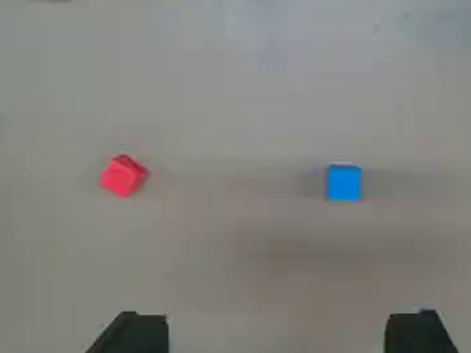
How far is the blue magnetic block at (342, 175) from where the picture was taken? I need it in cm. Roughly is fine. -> 58 centimetres.
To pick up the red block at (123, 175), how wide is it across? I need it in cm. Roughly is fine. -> 4 centimetres.
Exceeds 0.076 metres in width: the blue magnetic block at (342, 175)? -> No.
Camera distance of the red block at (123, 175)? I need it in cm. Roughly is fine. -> 58 centimetres.
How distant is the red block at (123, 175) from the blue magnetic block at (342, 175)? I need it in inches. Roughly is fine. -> 10 inches.
